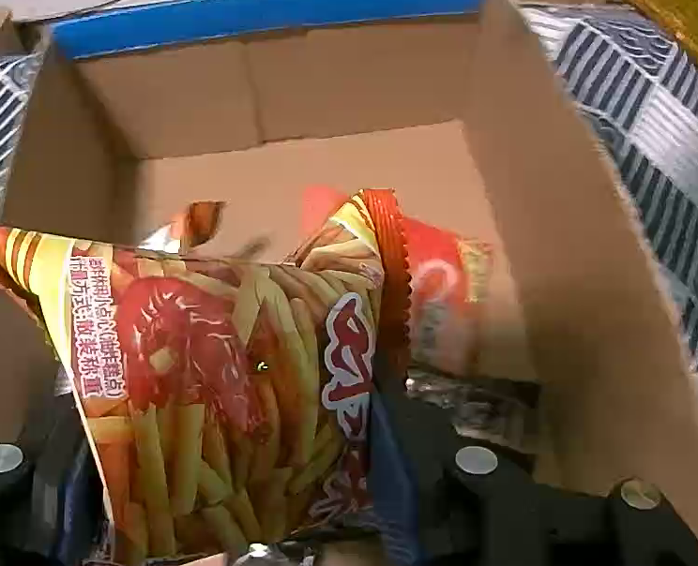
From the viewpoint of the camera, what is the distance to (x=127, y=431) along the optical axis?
7.8cm

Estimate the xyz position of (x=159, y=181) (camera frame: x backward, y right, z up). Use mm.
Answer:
(-322, -111, 59)

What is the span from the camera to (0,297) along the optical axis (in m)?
0.177

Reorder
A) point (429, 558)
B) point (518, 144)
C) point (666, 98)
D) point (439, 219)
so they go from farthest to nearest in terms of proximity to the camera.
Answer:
1. point (666, 98)
2. point (439, 219)
3. point (518, 144)
4. point (429, 558)

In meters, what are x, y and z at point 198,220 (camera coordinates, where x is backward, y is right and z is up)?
(-0.231, -0.062, 0.025)

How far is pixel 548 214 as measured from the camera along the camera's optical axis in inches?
9.65

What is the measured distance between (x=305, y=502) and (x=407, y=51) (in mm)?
248

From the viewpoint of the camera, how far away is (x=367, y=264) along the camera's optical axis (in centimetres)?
11.6

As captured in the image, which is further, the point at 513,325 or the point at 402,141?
the point at 402,141

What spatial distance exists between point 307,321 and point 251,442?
22mm

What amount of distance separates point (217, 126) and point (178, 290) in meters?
0.246

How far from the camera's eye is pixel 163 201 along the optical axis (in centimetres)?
31.6

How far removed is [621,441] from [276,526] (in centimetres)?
15.9

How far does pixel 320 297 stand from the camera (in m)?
0.102

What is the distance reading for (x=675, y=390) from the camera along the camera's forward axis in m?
0.166

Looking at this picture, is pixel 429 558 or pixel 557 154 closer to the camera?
pixel 429 558

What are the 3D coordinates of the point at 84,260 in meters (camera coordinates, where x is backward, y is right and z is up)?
(-0.084, -0.042, 0.003)

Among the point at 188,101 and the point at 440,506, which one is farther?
the point at 188,101

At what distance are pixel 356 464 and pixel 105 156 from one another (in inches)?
10.26

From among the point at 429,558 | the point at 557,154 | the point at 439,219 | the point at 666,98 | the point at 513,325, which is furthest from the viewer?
the point at 666,98

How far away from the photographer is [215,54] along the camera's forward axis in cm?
26.6

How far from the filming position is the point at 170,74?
273 millimetres

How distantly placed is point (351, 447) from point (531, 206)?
0.632 ft
